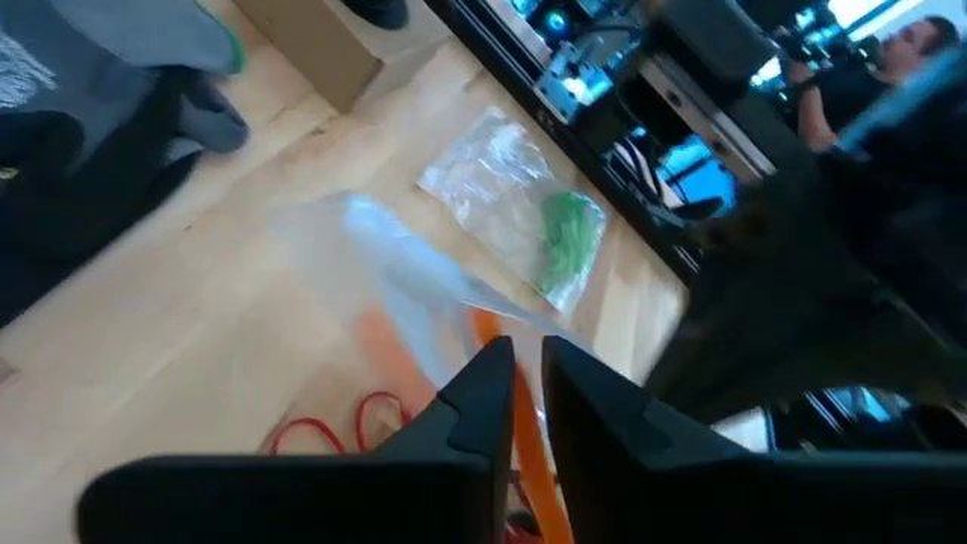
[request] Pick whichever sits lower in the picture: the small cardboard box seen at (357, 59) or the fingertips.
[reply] The fingertips
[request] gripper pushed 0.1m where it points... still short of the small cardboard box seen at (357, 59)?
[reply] Yep
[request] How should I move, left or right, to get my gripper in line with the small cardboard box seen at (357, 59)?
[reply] Left
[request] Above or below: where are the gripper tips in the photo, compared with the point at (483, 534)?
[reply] Above
